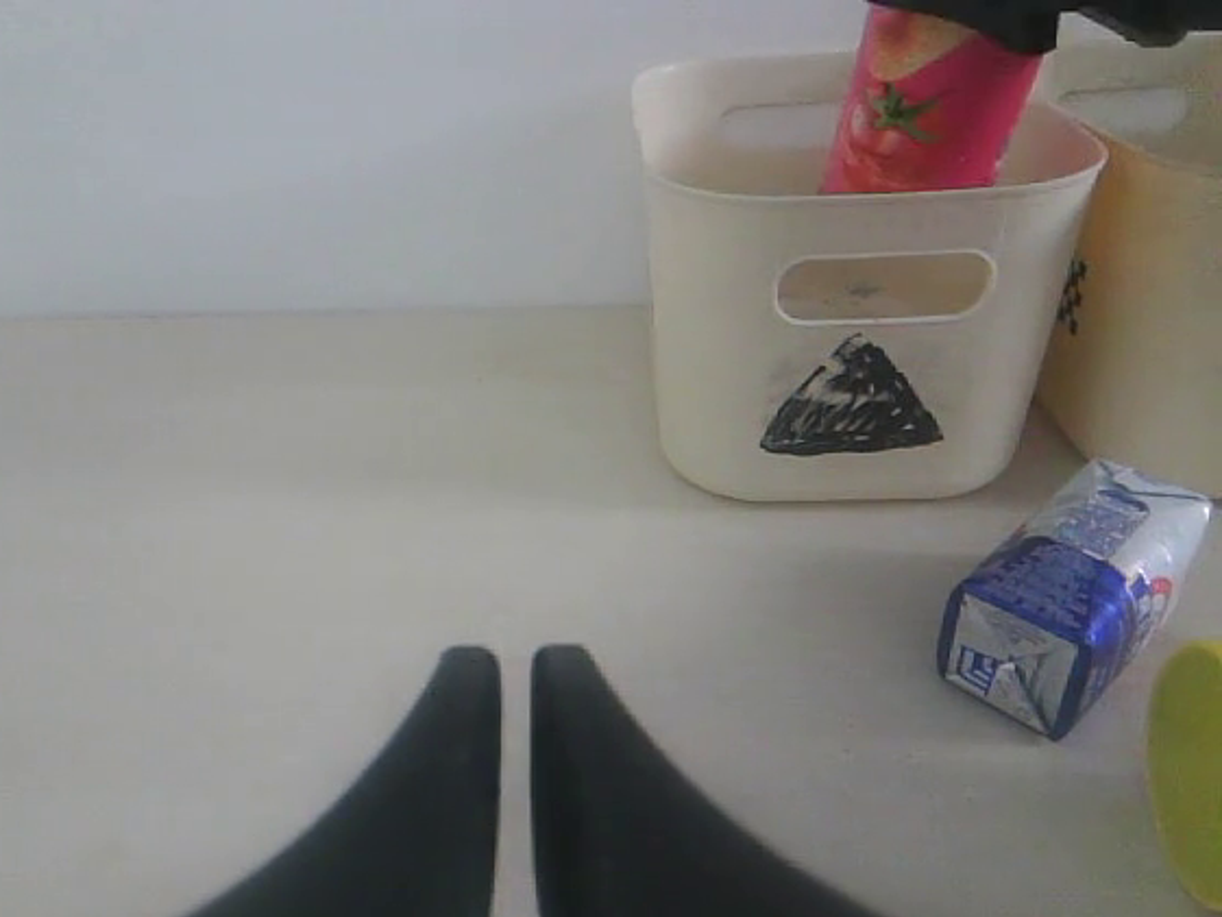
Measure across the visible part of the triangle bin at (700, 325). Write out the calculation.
Physical size ~ 16.3 cm
Opposite edges: (649, 281), (1065, 272)
Apparent size = sqrt((1065 - 649)**2 + (281 - 272)**2) = 416 px
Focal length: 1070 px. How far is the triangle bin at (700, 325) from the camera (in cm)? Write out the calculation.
Distance = focal length * physical size / apparent size = 1070 * 16.3 / 416 = 41.9 cm
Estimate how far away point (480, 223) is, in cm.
66.6
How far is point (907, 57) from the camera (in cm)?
40.6
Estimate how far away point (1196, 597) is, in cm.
41.8
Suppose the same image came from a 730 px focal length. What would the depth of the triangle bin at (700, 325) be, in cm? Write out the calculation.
Distance = focal length * physical size / apparent size = 730 * 16.3 / 416 = 28.6 cm
